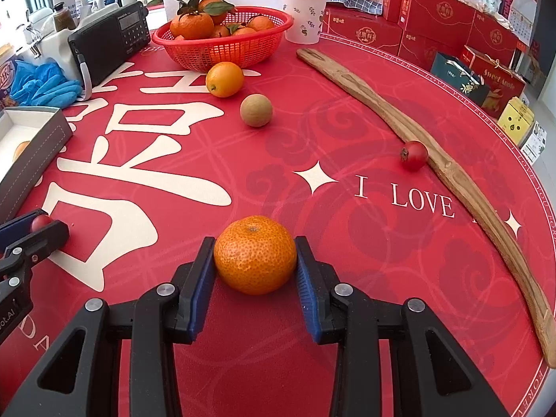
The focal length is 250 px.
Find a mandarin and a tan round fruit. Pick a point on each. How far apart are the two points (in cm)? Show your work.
Mandarin: pixel (253, 253), depth ≈ 9.2 cm
Tan round fruit: pixel (256, 108), depth ≈ 17.3 cm
Difference in the image plane ≈ 8.1 cm
Depth difference = 17.3 - 9.2 = 8.1 cm
Distance = √(difference in the image plane² + depth difference²) = √(8.1² + 8.1²) = 11.5 cm
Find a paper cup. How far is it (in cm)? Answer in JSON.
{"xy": [304, 2], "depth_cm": 25.3}
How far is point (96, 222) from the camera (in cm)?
14.0
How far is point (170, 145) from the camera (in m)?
0.18
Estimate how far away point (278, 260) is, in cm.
9.3
